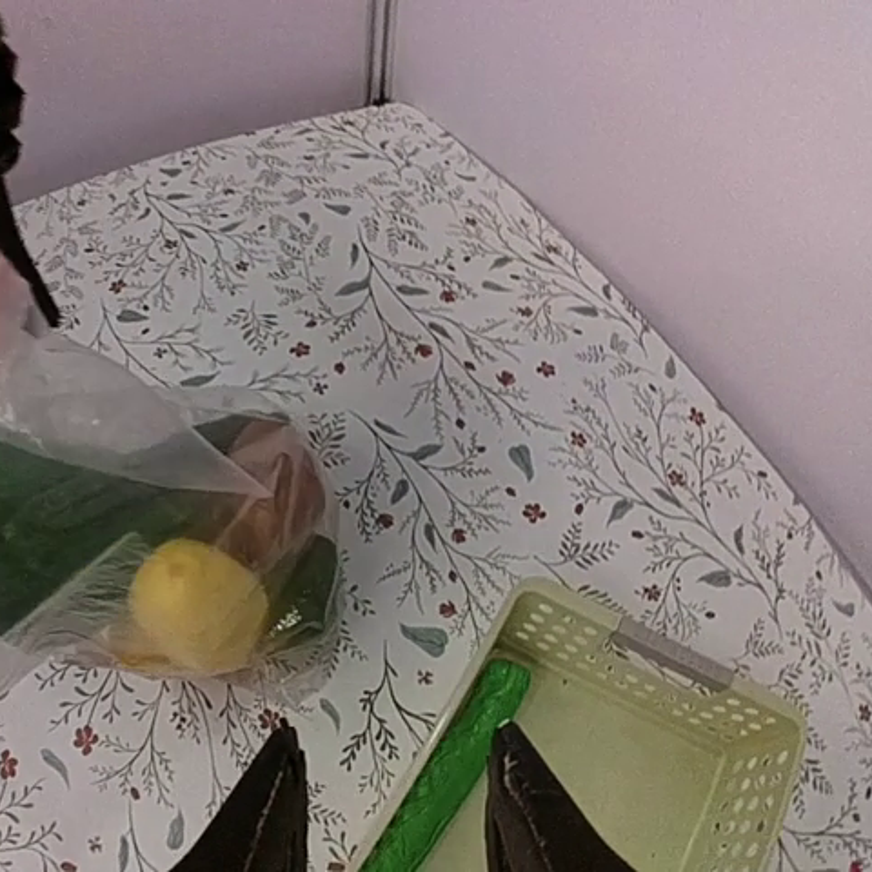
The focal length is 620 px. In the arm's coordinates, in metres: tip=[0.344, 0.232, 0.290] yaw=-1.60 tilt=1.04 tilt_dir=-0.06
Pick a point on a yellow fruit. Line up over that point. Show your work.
Yellow fruit: pixel (198, 604)
Spot straight below the gripper: (369, 786)
Error right in the picture: about -0.080 m
Error up in the picture: about 0.078 m
Picture right, in the arm's axes = (cos(yaw), sin(yaw)) = (cos(-1.60), sin(-1.60)) = (-0.029, -1.000)
Picture up, in the arm's axes = (-sin(yaw), cos(yaw)) = (1.000, -0.029)
Move = error right * picture right + error up * picture up = -0.080 * (-0.029, -1.000) + 0.078 * (1.000, -0.029) = (0.080, 0.078) m
Goal = tip + move = (0.344, 0.232) + (0.080, 0.078) = (0.424, 0.310) m
Length of the move = sqrt(0.080^2 + 0.078^2) = 0.112 m
Already lined up (within 0.02 m)? 0.112 >= 0.02, so no
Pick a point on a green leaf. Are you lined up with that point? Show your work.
Green leaf: pixel (429, 640)
Spot straight below the gripper: (369, 786)
Error right in the picture: about 0.039 m
Error up in the picture: about 0.096 m
Picture right, in the arm's axes = (cos(yaw), sin(yaw)) = (cos(-1.60), sin(-1.60)) = (-0.029, -1.000)
Picture up, in the arm's axes = (-sin(yaw), cos(yaw)) = (1.000, -0.029)
Move = error right * picture right + error up * picture up = 0.039 * (-0.029, -1.000) + 0.096 * (1.000, -0.029) = (0.095, -0.042) m
Goal = tip + move = (0.344, 0.232) + (0.095, -0.042) = (0.439, 0.190) m
Length of the move = sqrt(0.095^2 + (-0.042)^2) = 0.104 m
Lined up (within 0.02 m)? 0.104 >= 0.02, so no
